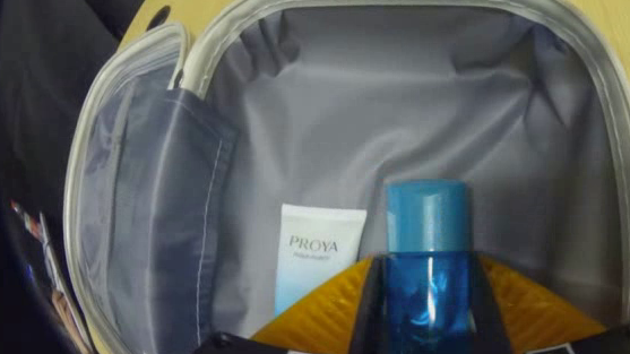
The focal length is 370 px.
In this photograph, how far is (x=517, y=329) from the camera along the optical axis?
0.278ft

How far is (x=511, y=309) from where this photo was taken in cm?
9.5

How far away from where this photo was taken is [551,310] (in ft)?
0.291

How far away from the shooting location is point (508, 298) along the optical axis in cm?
10.1

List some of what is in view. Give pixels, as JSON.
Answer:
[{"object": "clear blue bottle", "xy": [428, 325]}, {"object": "white tube", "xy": [318, 249]}, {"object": "suitcase lid", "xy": [148, 199]}]

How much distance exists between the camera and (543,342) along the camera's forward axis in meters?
0.076
